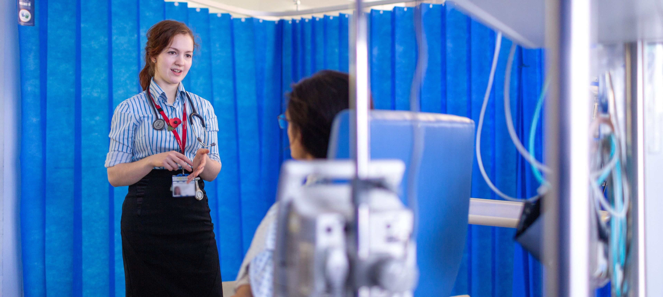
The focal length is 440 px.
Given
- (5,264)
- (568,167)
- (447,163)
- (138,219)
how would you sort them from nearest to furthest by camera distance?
(568,167) < (447,163) < (138,219) < (5,264)

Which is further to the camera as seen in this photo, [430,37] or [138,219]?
[430,37]

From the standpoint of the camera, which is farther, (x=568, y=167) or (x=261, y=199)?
(x=261, y=199)

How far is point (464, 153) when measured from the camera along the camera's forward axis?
89cm

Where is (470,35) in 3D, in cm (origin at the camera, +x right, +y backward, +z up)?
(71, -224, 58)

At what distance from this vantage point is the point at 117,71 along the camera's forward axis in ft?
7.29

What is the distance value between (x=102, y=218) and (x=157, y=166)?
90 cm

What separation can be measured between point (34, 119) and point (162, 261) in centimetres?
102

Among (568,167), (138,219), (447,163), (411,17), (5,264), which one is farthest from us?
(411,17)

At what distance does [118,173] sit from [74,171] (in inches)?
29.9

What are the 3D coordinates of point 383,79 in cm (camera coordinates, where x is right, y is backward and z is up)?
(29, -248, 39)

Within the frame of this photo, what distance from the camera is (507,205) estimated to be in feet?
4.85

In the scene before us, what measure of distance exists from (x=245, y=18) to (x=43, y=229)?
158 centimetres

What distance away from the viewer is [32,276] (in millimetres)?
2025

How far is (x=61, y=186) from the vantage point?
6.86 feet

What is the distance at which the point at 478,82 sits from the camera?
223cm

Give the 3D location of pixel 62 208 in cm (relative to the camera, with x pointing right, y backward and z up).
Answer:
(-129, -209, -29)

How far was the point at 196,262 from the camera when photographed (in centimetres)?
171

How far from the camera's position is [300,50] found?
9.00ft

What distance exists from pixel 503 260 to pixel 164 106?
1.75m

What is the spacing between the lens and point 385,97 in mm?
2471

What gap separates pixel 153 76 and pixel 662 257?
168 cm

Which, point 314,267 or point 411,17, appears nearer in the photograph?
point 314,267
